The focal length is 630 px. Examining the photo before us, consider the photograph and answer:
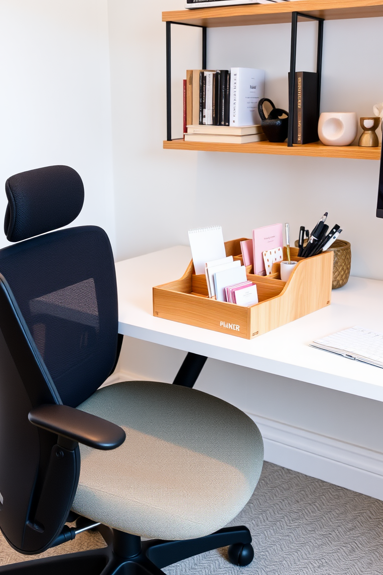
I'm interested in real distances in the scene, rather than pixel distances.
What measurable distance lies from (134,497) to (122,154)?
1545mm

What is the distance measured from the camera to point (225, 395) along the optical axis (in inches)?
95.2

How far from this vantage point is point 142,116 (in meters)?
2.37

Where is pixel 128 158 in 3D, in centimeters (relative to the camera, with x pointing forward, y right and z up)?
(246, -25, 50)

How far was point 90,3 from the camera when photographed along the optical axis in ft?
7.59

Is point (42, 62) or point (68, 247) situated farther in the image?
point (42, 62)

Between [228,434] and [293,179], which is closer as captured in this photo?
[228,434]

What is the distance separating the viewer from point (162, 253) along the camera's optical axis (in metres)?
2.25

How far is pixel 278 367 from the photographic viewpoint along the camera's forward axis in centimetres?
133

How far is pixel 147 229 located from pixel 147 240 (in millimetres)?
44

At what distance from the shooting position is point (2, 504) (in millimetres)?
1289

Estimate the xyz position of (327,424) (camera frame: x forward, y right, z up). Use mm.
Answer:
(2169, 458, -459)

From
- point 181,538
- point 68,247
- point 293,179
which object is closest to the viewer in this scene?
point 181,538

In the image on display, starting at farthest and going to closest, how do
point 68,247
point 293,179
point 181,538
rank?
point 293,179 → point 68,247 → point 181,538

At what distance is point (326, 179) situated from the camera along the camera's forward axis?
200cm

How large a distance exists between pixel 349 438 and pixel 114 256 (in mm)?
1169

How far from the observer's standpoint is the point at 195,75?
6.40 feet

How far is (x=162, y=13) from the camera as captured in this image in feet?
6.28

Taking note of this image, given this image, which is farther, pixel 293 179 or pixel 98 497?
pixel 293 179

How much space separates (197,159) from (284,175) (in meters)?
0.35

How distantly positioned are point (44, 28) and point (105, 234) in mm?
1023

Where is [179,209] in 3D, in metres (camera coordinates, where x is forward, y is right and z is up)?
(2.36, -0.04, 0.29)

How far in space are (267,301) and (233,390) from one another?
99 centimetres
